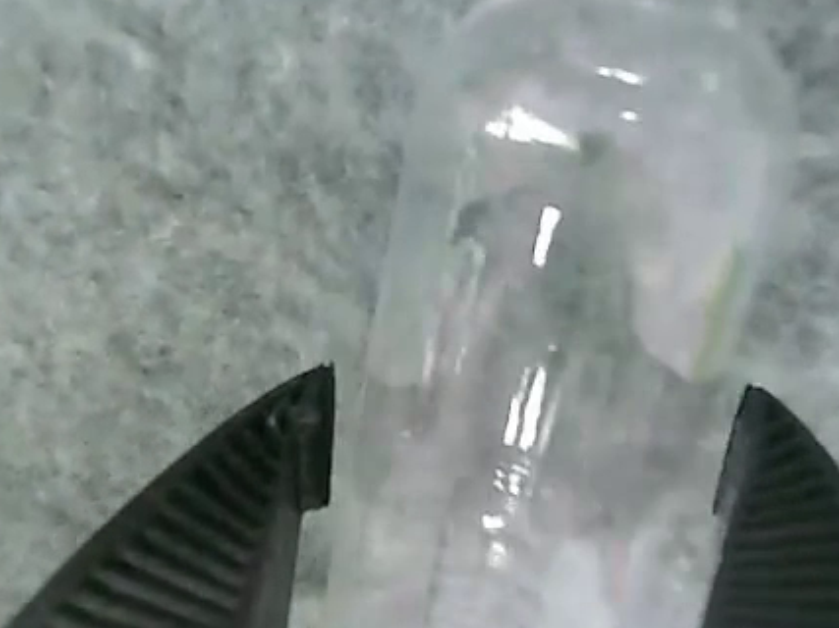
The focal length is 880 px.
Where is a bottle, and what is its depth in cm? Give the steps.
Pixel: (594, 179)
Edges: (389, 240), (743, 321)
Apparent span = sqrt((743 - 389)**2 + (321 - 240)**2) = 363 px
Physical span ~ 5.4 cm
Depth = focal length * physical span / apparent span = 880 * 5.4 / 363 = 13.1 cm
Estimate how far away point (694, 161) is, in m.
0.121
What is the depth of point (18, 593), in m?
0.145
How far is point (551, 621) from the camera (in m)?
0.153
